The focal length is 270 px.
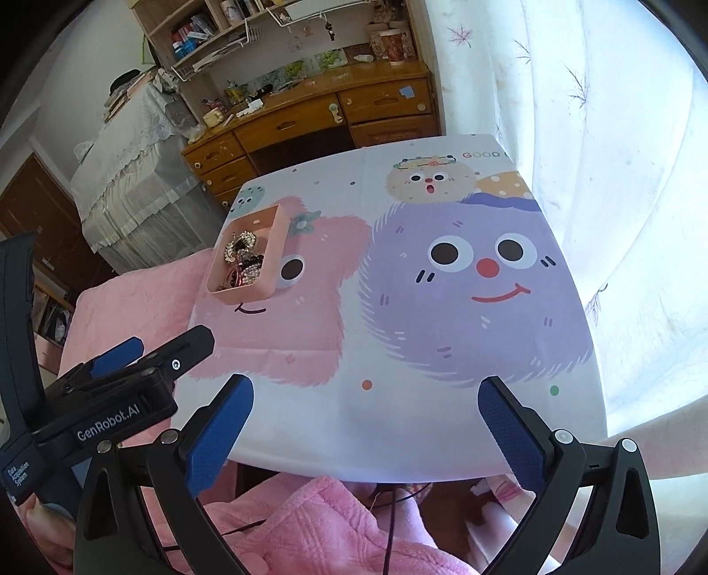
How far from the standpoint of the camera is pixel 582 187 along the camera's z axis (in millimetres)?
232

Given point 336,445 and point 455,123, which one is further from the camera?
point 455,123

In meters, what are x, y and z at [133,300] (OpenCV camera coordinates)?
(-0.941, -0.016, 0.802)

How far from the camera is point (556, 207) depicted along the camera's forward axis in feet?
1.057

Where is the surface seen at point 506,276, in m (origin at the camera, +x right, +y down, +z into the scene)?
(0.196, -0.039, 0.343)

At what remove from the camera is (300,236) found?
481mm

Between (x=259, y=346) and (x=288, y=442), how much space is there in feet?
0.503

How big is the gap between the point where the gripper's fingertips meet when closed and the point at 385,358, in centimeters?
21.0

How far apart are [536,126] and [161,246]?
201.8 cm

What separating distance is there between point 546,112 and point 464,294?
291 millimetres

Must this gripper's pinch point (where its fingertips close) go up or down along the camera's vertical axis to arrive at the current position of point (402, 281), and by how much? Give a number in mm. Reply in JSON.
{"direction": "up", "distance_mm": 69}

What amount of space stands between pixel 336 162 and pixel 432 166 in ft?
0.752

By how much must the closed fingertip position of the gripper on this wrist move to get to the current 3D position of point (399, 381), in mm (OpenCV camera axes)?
(39, 57, 189)

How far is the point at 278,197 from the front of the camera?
0.574 metres

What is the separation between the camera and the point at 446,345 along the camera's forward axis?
1.062 ft

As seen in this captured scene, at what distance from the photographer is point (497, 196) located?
41.4 centimetres

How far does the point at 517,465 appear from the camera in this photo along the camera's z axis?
0.073 meters

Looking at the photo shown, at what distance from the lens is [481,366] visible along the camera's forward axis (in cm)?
29.9

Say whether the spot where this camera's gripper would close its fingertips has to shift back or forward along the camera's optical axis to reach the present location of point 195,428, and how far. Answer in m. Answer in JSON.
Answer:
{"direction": "back", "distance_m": 0.059}

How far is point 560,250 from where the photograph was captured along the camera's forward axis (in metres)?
0.336

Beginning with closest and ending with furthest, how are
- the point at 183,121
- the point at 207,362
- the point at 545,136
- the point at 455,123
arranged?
the point at 545,136 < the point at 207,362 < the point at 455,123 < the point at 183,121

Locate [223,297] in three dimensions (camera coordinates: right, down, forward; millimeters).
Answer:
(-247, -12, 427)

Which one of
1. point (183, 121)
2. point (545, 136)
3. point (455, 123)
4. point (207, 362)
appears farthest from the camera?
point (183, 121)

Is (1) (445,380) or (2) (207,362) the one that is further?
(2) (207,362)

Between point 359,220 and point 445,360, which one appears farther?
point 359,220

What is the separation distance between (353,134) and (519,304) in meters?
0.981

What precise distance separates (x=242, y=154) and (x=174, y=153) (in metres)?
0.460
